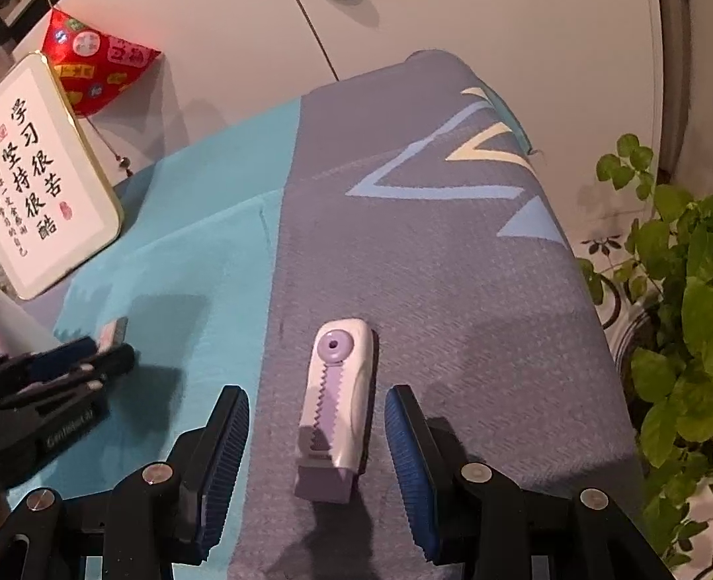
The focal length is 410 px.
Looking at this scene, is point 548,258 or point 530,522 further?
point 548,258

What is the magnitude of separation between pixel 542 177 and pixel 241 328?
0.621 m

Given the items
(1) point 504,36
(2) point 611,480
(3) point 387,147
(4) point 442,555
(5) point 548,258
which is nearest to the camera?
(4) point 442,555

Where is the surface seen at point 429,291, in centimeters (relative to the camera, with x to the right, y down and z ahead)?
(3.4, 0.1, 18.7)

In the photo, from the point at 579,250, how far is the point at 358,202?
66.3cm

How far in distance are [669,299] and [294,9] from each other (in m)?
0.596

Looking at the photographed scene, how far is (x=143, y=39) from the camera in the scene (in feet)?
1.576

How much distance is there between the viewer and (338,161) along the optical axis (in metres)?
0.284

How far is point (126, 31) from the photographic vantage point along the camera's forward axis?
465 millimetres

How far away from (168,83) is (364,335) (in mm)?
601

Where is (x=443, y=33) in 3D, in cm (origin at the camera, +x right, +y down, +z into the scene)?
(13.0, -35.6, 48.1)

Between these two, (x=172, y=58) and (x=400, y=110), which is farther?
(x=172, y=58)

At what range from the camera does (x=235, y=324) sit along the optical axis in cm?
22.0

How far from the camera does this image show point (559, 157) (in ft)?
2.002

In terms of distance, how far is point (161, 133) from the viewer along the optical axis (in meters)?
0.625

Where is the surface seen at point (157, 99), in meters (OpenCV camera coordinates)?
(-0.326, -0.321, 0.570)

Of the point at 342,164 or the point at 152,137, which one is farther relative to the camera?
the point at 152,137

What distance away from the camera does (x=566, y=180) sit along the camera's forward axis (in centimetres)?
64.4

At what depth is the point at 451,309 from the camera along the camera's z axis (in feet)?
0.578

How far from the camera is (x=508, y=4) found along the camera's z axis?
1.417ft

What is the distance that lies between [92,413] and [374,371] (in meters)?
0.130

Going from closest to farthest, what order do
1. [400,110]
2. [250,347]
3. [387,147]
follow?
[250,347], [387,147], [400,110]

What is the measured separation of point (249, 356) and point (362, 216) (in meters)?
0.102
